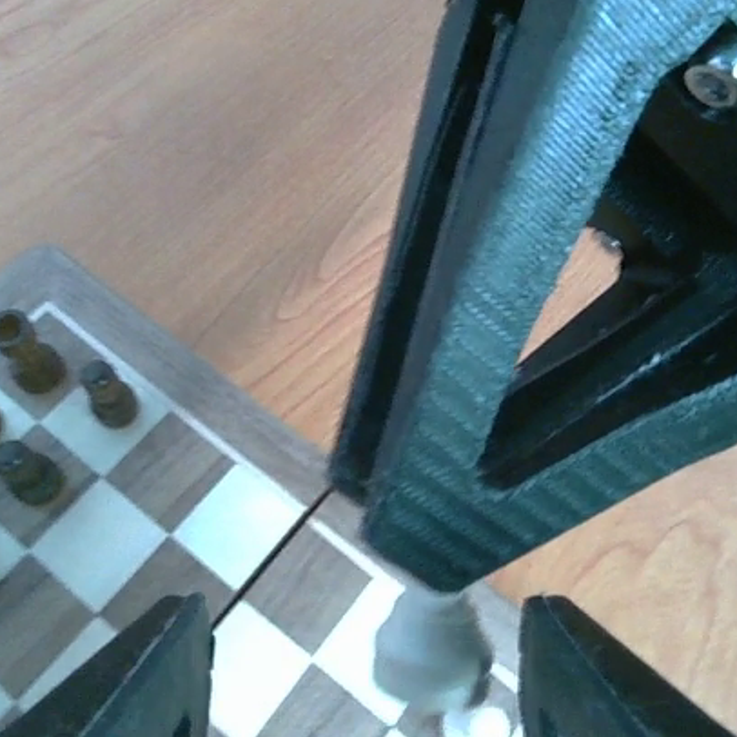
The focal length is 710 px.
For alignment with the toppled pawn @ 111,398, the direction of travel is left.
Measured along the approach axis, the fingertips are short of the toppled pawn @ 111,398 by 0.126 meters.
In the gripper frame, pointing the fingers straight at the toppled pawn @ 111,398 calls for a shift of 0.079 meters left and 0.025 meters down.
